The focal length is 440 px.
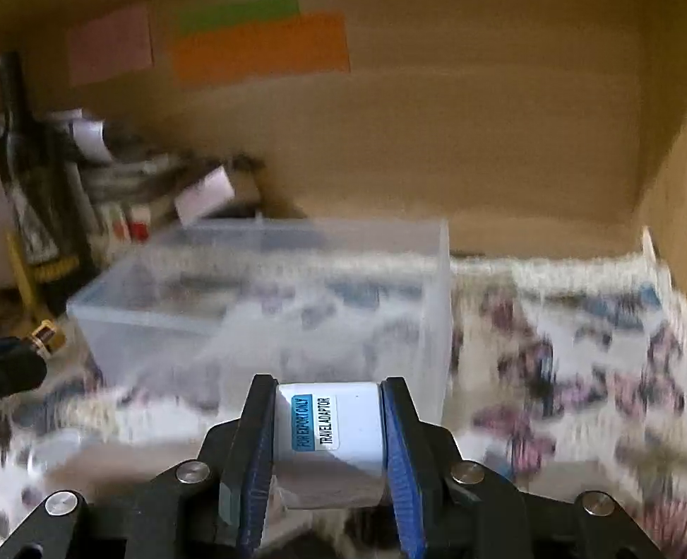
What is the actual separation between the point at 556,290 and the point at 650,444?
197mm

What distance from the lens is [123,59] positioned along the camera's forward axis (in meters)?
0.45

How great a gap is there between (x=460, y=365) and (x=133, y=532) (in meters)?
0.27

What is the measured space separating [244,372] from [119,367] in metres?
0.11

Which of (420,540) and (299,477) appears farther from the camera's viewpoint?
(299,477)

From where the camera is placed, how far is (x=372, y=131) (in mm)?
446

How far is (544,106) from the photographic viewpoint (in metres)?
0.39

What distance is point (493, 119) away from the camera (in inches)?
16.20

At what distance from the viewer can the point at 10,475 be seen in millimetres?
215

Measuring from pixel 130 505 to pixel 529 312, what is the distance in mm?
350

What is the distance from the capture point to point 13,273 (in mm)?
442

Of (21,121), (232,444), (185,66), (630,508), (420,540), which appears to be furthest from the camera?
(185,66)

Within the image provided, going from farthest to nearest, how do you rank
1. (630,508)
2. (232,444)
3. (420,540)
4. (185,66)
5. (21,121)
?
(185,66) → (21,121) → (630,508) → (232,444) → (420,540)

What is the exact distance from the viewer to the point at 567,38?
349 mm

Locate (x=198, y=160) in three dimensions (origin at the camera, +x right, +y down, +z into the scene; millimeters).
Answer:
(-176, -146, 500)

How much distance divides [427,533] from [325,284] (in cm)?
36.1

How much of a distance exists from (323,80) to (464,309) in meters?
0.27

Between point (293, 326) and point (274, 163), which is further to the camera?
point (274, 163)

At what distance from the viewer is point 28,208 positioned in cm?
34.9

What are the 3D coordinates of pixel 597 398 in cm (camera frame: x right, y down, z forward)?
(17.6, 8.1, 25.7)

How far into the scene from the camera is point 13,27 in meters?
0.34

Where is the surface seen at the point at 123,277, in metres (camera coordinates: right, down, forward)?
(-0.182, -0.002, 0.329)

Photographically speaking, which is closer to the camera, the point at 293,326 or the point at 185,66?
the point at 293,326
